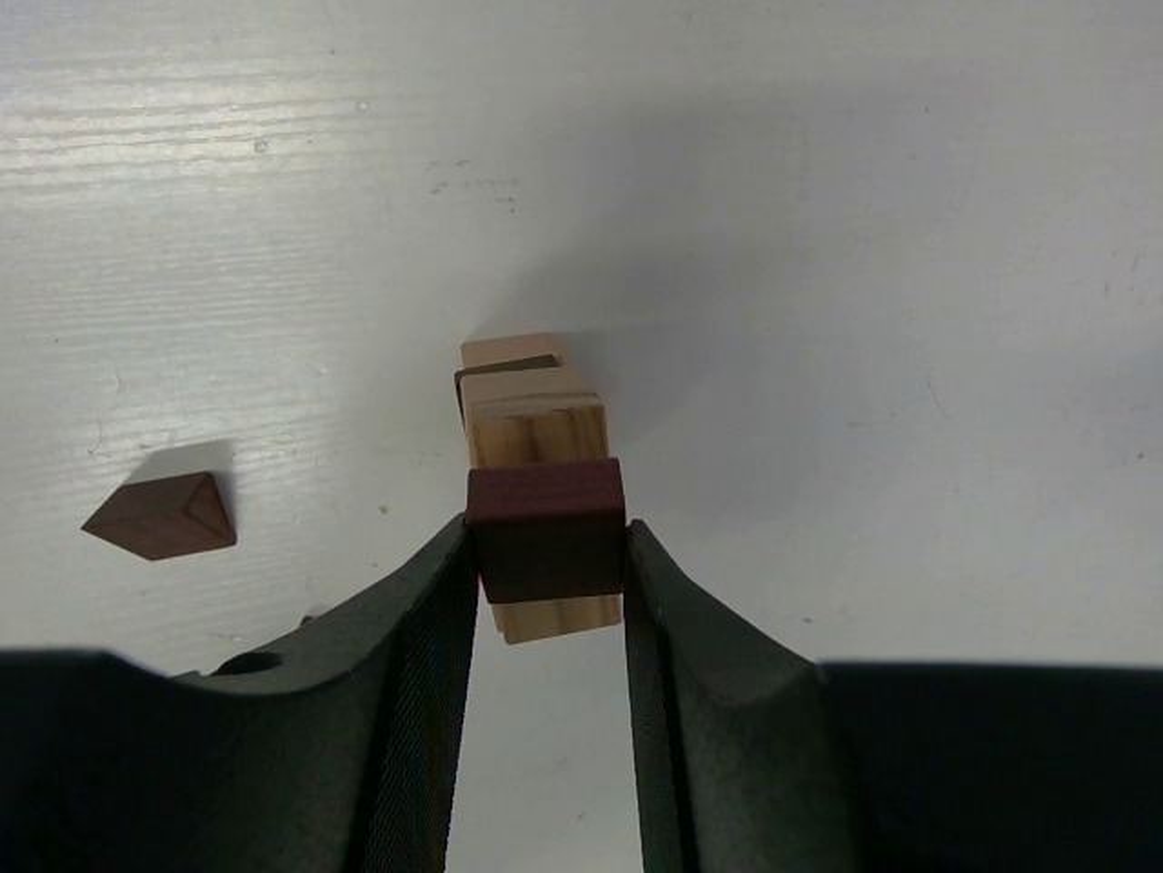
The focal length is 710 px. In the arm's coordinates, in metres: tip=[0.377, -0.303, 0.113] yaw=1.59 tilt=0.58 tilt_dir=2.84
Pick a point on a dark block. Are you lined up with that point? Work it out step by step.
Dark block: at (159, 519)
Going straight down, the gripper lands at: (550, 525)
Offset right in the picture ≈ -0.107 m
Offset up in the picture ≈ -0.026 m
Picture right, in the arm's axes = (cos(yaw), sin(yaw)) = (cos(1.59), sin(1.59)) = (-0.019, 1.000)
Picture up, in the arm's axes = (-sin(yaw), cos(yaw)) = (-1.000, -0.019)
Move = offset right * picture right + offset up * picture up = -0.107 * (-0.019, 1.000) + (-0.026) * (-1.000, -0.019) = (0.028, -0.107) m
Goal = tip + move = (0.377, -0.303) + (0.028, -0.107) = (0.405, -0.410) m
Distance to move = sqrt(0.028^2 + (-0.107)^2) = 0.111 m
Lined up (within 0.02 m)? 0.111 >= 0.02, so no
